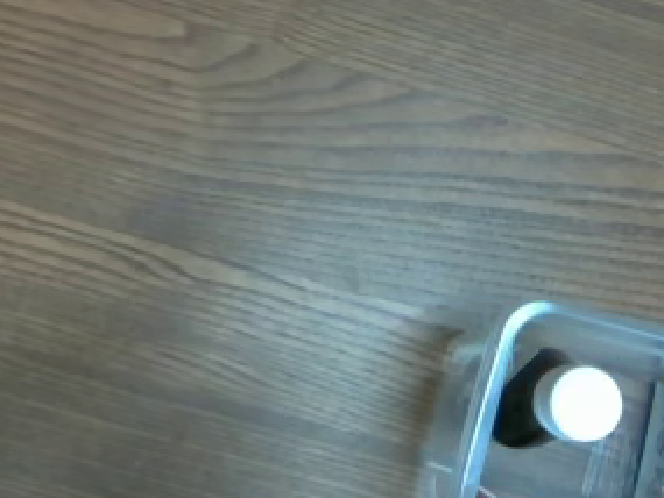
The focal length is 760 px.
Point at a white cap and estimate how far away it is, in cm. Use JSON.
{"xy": [576, 396], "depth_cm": 29.8}
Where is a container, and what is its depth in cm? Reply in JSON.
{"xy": [588, 489], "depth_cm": 41.3}
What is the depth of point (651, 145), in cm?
43.5
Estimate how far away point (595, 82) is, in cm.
43.5
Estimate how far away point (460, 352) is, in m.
0.412
